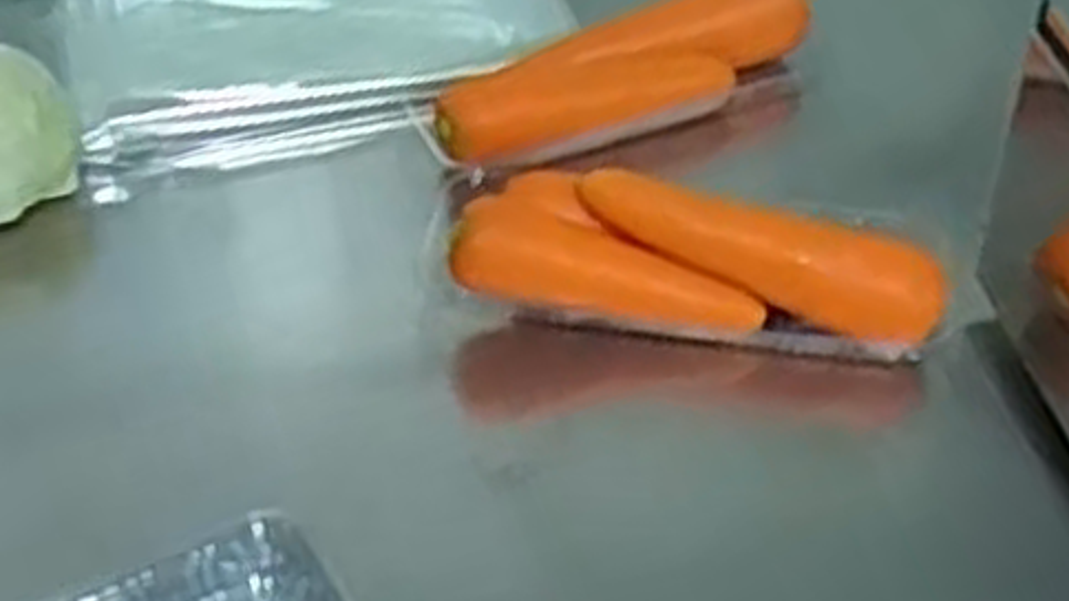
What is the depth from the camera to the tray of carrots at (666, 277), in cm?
74.3
